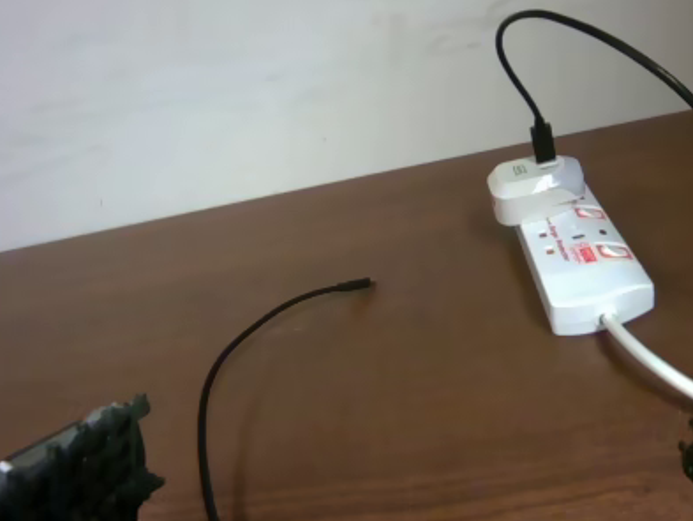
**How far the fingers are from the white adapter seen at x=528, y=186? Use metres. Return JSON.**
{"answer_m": 0.335}

